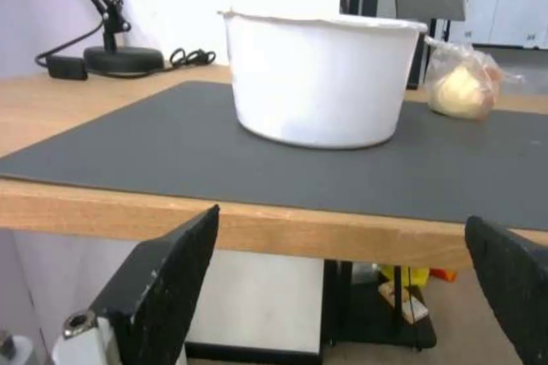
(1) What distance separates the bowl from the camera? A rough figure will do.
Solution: 29 cm
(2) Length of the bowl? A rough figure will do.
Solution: 18 cm
